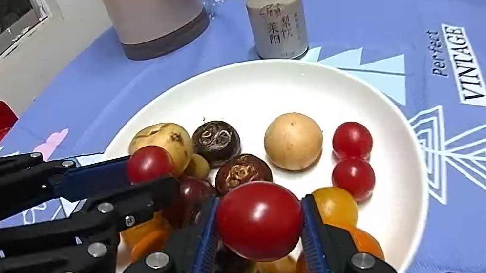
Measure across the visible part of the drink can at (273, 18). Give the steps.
Physical size ≈ 6.3 cm
Edges: (249, 22), (304, 13)
Apparent size = √((304 - 249)² + (22 - 13)²) = 56 px
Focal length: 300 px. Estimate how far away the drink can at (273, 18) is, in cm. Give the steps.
Depth = focal length × physical size / apparent size = 300 × 6.3 / 56 = 33.8 cm
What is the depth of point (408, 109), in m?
0.260
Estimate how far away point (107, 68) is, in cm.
45.3
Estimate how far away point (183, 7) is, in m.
0.418
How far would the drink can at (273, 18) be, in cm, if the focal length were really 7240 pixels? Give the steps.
Depth = focal length × physical size / apparent size = 7240 × 6.3 / 56 = 814.5 cm
